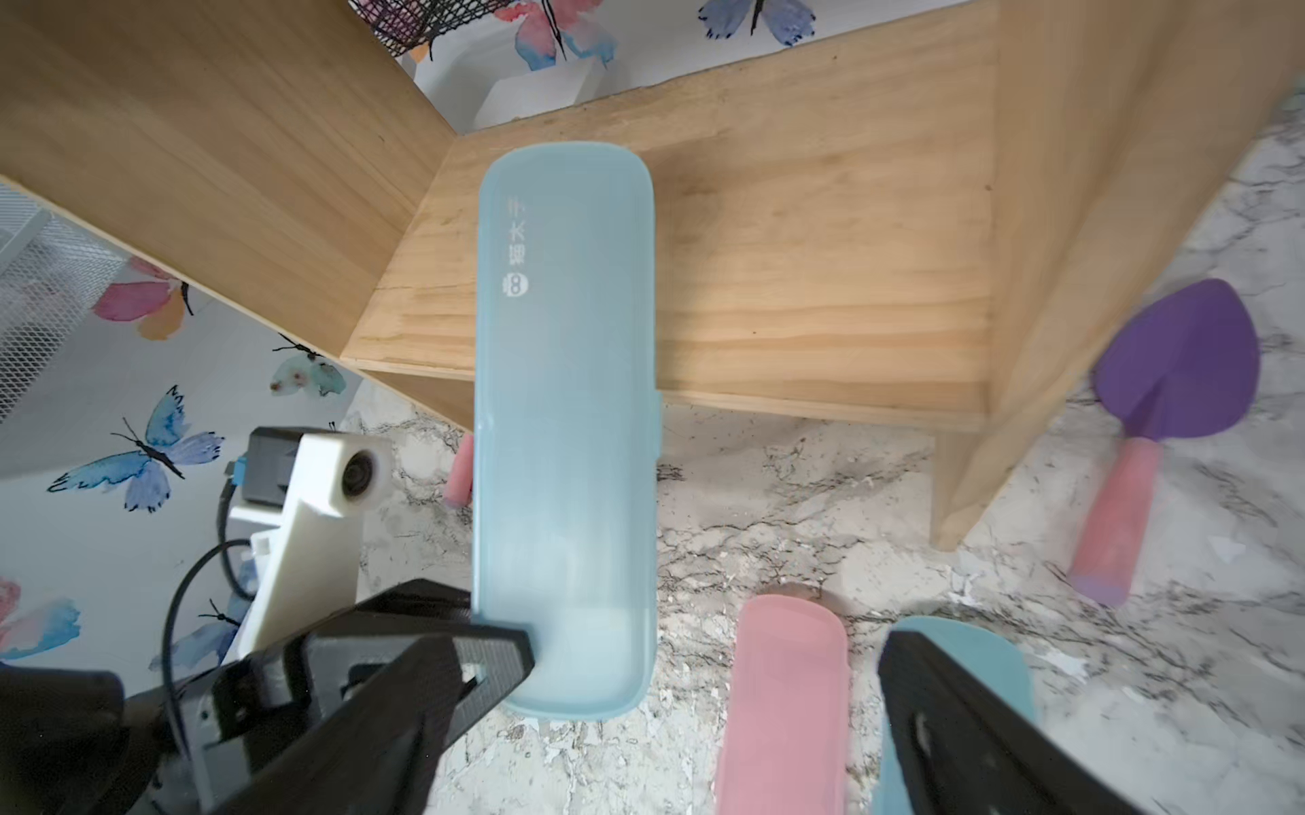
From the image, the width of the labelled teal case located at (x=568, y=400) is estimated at 0.078 m.
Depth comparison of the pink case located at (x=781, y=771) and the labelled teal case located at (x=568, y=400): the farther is the pink case.
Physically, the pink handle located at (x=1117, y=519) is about 0.103 m in length.
